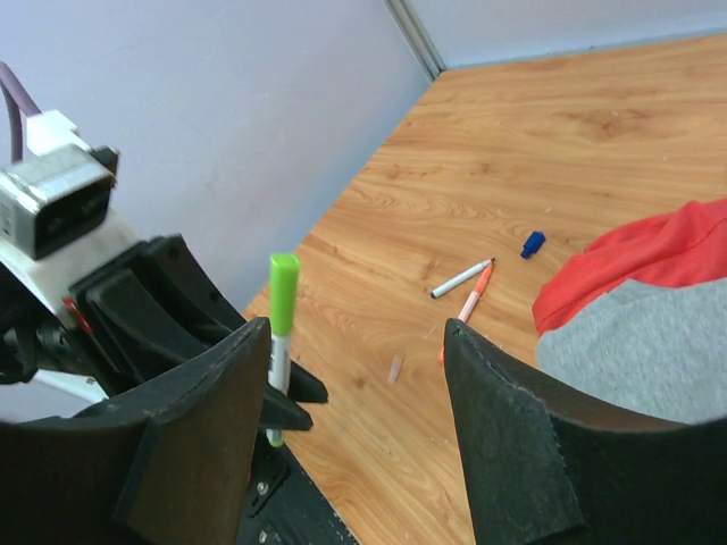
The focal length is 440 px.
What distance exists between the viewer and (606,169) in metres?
0.505

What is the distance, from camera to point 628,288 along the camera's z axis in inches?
14.64

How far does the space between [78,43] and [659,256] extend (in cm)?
76.4

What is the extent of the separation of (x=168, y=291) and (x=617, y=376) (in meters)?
0.320

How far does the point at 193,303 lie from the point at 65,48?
0.598 meters

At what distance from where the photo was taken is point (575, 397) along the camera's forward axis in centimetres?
8.3

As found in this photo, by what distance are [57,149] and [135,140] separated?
55.9 cm

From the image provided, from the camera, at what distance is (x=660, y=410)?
0.301 meters

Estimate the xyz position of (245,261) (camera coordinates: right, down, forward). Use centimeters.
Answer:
(-21.8, -1.5, 84.2)

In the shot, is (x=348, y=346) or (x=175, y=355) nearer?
(x=175, y=355)

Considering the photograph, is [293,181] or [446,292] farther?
[293,181]

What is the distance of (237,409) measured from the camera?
11.0 cm

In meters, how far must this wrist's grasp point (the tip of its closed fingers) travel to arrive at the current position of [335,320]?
0.484

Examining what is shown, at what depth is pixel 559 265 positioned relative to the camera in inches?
18.32

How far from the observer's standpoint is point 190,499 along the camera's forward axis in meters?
0.080

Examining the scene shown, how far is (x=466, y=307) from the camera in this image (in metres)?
0.494

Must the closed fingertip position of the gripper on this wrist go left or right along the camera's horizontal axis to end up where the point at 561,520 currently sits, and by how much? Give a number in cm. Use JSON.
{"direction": "right", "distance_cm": 3.7}

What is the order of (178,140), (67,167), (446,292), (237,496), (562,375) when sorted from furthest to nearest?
(178,140) → (446,292) → (562,375) → (67,167) → (237,496)

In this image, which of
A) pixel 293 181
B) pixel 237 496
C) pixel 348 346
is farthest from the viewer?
pixel 293 181

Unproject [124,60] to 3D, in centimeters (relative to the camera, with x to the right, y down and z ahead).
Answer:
(-35.2, -31.2, 65.3)

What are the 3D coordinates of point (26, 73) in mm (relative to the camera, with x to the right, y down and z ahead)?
(-454, -267, 595)

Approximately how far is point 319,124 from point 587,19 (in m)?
0.470

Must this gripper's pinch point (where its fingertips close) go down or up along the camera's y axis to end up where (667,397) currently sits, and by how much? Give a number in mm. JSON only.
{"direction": "down", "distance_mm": 69}

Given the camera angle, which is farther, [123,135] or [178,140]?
[178,140]

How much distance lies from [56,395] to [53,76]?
49.6cm

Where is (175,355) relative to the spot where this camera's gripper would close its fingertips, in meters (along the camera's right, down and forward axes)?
(-0.083, 0.022, 0.064)

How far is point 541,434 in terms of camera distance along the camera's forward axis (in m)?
0.070
